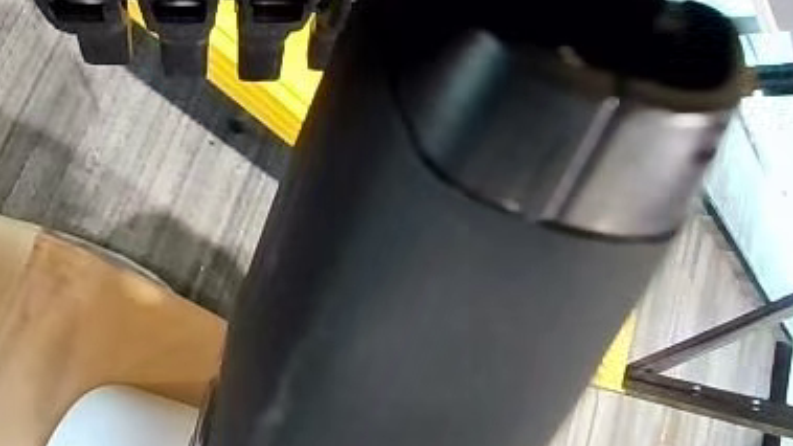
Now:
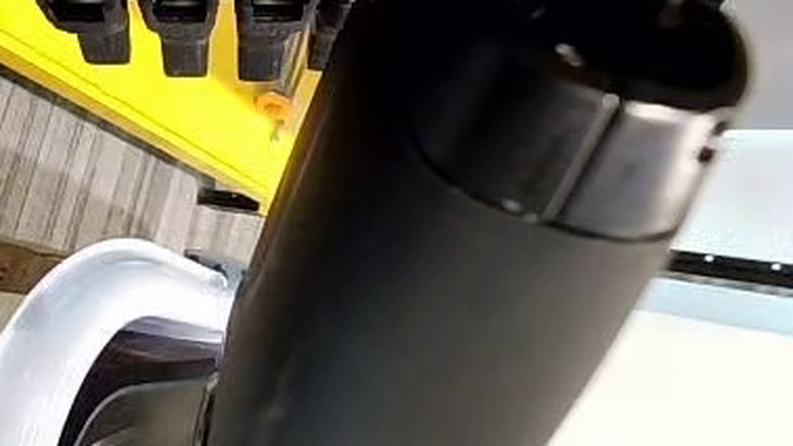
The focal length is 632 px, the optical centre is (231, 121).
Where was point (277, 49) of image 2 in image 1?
on the gripper
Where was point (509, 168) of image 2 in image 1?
on the gripper
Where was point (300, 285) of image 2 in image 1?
on the gripper
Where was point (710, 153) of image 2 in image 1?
on the gripper
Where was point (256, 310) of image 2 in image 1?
on the gripper
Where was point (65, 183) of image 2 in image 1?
hidden
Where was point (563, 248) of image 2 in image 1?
on the gripper
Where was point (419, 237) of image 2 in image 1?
on the gripper
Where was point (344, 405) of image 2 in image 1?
on the gripper
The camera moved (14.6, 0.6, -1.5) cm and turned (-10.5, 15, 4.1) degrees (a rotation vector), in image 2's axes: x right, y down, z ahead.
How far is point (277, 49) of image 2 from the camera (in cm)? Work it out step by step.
Match in image 1: it moves with the camera, so can't triangulate
Depth ≈ 15.3 cm
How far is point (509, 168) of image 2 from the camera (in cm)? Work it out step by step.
Match in image 1: it moves with the camera, so can't triangulate
Depth ≈ 6.1 cm
